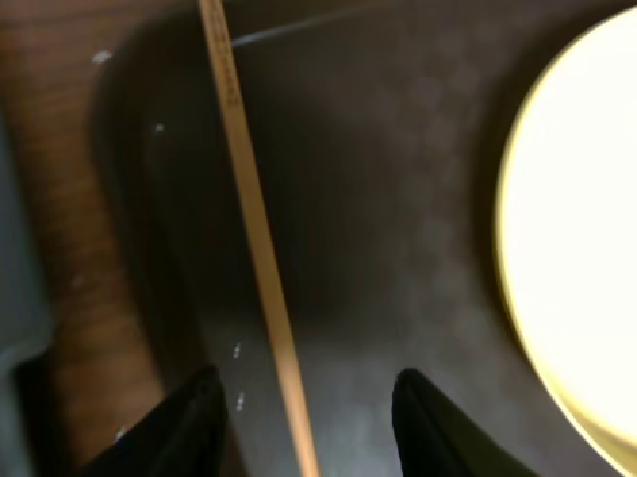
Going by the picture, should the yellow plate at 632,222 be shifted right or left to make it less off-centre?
left
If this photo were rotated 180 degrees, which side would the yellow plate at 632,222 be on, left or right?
left
